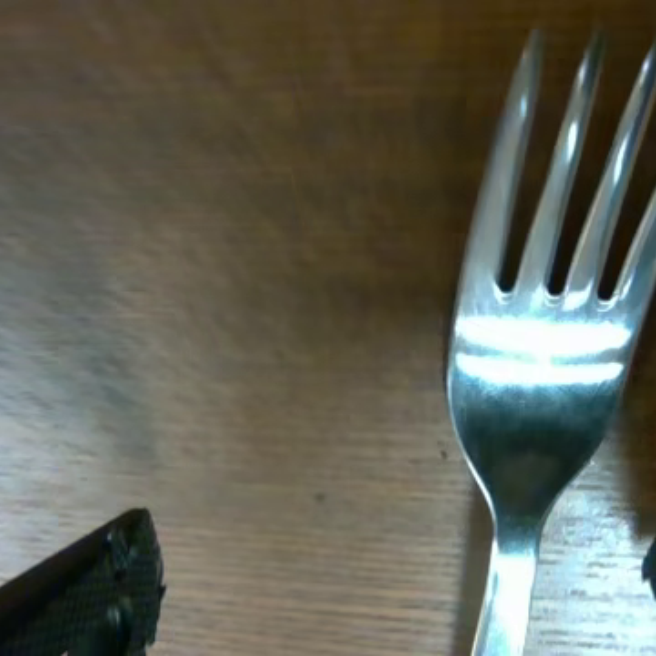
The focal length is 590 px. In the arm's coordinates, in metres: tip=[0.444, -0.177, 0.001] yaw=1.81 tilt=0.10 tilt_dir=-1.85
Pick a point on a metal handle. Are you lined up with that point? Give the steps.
Metal handle: pixel (503, 622)
Going straight down, the gripper lands at: (406, 506)
Gap right in the picture ≈ 0.019 m
Gap up in the picture ≈ -0.021 m
Picture right, in the arm's axes = (cos(yaw), sin(yaw)) = (cos(1.81), sin(1.81)) = (-0.237, 0.972)
Picture up, in the arm's axes = (-sin(yaw), cos(yaw)) = (-0.972, -0.237)
Move = gap right × picture right + gap up × picture up = 0.019 × (-0.237, 0.972) + (-0.021) × (-0.972, -0.237) = (0.016, 0.023) m
New position = tip + move = (0.444, -0.177) + (0.016, 0.023) = (0.460, -0.154) m
Distance to move = √(0.016² + 0.023²) = 0.028 m
Lined up (within 0.02 m)? 0.028 ≥ 0.02, so no
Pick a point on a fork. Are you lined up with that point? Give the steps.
Fork: pixel (543, 343)
Going straight down, the gripper lands at: (406, 506)
Gap right in the picture ≈ 0.020 m
Gap up in the picture ≈ 0.034 m
Picture right, in the arm's axes = (cos(yaw), sin(yaw)) = (cos(1.81), sin(1.81)) = (-0.237, 0.972)
Picture up, in the arm's axes = (-sin(yaw), cos(yaw)) = (-0.972, -0.237)
Move = gap right × picture right + gap up × picture up = 0.020 × (-0.237, 0.972) + 0.034 × (-0.972, -0.237) = (-0.038, 0.011) m
New position = tip + move = (0.444, -0.177) + (-0.038, 0.011) = (0.406, -0.166) m
Distance to move = √((-0.038)² + 0.011²) = 0.040 m
Lined up (within 0.02 m)? 0.040 ≥ 0.02, so no
